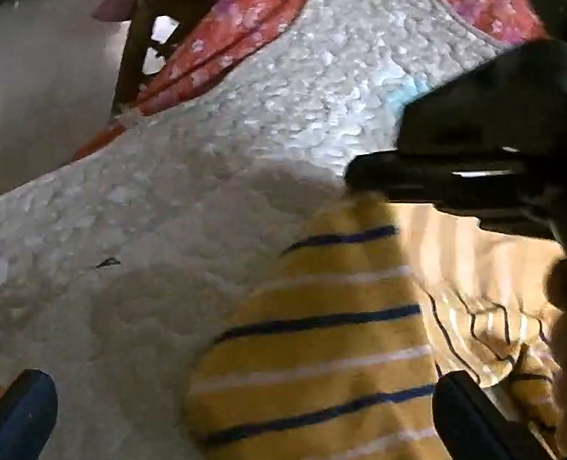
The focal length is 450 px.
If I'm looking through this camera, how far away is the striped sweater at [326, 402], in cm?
Roughly 17.7 cm

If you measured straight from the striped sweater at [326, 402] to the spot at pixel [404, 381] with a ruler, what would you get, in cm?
Roughly 4.5 cm

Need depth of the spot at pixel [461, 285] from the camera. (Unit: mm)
Roughly 323 mm

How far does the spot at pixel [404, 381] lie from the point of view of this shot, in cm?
Roughly 19.8 cm

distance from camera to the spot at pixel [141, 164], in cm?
Roughly 30.1 cm

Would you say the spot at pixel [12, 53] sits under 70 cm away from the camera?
Nope

